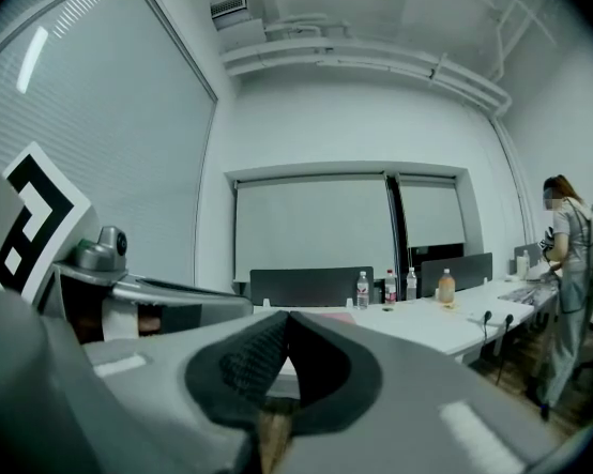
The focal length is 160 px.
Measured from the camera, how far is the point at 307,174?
1255 millimetres

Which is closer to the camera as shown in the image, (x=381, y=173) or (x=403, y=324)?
(x=403, y=324)

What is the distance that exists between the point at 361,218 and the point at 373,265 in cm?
36.9

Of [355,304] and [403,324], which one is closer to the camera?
[403,324]

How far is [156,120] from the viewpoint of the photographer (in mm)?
519

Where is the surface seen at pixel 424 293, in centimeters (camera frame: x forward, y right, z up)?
(92.4, 87.5, -39.4)

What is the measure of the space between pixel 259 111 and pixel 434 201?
1776 millimetres

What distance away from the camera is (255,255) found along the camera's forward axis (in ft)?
4.058

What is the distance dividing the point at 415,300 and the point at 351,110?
1540 millimetres

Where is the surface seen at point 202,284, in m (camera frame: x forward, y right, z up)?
(0.900, -0.578, -0.299)

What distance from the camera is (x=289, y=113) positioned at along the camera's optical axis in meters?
1.175

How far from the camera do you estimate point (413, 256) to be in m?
1.182

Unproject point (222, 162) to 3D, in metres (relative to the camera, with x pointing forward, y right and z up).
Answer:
(1.112, -0.578, 0.583)

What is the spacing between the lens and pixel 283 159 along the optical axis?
112.8 cm

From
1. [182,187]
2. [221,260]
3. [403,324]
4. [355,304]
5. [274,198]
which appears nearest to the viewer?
[403,324]

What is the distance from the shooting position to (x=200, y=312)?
9.0cm

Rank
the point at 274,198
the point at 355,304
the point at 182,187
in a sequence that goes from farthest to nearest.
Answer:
the point at 274,198, the point at 355,304, the point at 182,187

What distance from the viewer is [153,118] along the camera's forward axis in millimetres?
497

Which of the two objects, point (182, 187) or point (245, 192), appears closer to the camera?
point (182, 187)

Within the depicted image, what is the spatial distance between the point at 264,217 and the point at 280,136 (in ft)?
2.203

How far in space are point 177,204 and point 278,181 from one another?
0.784 meters

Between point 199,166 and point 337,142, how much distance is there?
1.011 meters

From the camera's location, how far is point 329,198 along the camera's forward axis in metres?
1.225
